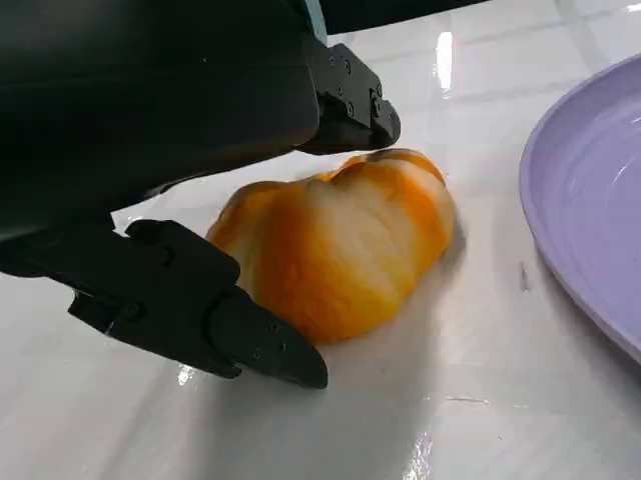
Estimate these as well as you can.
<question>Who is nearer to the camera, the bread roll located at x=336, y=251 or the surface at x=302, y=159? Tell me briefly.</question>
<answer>The bread roll located at x=336, y=251 sits closer.</answer>
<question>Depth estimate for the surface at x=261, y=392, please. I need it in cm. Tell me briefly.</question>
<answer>Looks like 14.2 cm.</answer>
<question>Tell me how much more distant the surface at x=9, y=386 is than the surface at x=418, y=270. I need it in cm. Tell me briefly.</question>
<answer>Around 3.9 cm deeper.</answer>
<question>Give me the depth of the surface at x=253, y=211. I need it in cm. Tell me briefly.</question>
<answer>Looks like 13.6 cm.</answer>
